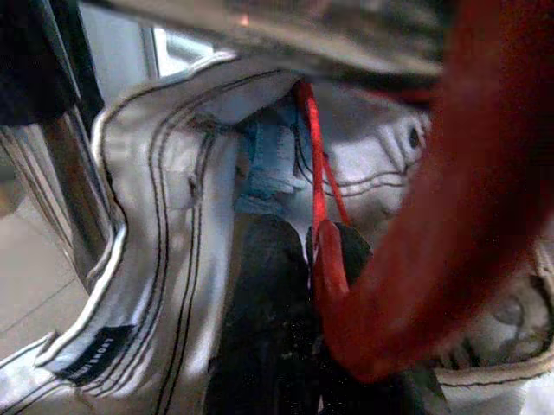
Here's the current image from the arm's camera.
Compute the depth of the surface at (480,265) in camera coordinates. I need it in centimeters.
I'd say 6.6 centimeters.

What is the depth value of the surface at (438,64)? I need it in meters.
It's about 0.095 meters away.

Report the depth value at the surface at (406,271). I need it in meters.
Looks like 0.070 meters.

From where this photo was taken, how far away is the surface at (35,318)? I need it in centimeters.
Approximately 87.2 centimeters.

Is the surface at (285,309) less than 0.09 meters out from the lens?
yes

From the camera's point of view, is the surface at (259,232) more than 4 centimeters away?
yes

